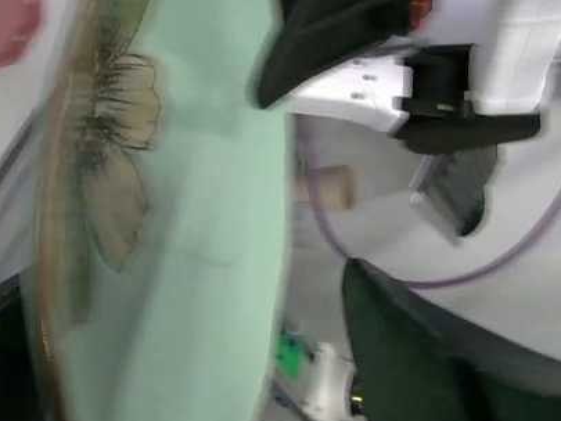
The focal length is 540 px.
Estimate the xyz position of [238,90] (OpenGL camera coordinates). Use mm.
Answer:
(-17, 48, -217)

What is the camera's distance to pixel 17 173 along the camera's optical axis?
0.494 metres

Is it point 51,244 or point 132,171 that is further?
point 132,171

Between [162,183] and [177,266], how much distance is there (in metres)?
0.029

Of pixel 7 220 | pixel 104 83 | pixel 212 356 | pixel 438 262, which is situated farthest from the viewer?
pixel 438 262

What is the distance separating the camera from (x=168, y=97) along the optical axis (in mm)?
159

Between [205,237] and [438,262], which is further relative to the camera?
[438,262]

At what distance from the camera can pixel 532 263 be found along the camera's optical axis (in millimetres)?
1324

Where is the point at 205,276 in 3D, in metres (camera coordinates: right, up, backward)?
(-0.027, -0.023, -0.192)

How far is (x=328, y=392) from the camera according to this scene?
1.138 metres

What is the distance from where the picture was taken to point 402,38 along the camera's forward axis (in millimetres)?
266

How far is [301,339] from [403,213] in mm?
390

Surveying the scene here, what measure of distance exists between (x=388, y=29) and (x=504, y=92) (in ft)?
0.809

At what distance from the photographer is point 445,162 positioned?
749mm

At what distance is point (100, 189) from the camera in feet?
0.387

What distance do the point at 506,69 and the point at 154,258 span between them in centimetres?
38.1

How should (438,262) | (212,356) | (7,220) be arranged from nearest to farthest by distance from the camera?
(212,356) < (7,220) < (438,262)

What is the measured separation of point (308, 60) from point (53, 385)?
18.8 centimetres

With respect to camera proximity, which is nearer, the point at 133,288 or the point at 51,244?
the point at 51,244

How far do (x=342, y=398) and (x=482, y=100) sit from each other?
2.655 feet

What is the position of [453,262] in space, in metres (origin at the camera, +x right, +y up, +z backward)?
(0.422, -0.127, -1.376)

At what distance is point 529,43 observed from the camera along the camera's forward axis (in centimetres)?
40.9

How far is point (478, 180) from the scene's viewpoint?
0.939m
